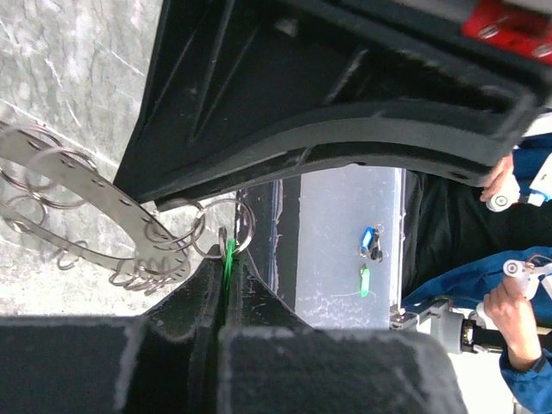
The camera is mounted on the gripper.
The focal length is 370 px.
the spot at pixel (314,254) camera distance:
0.518 meters.
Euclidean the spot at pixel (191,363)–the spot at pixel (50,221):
0.233 meters.
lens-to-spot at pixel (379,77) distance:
0.092 meters.
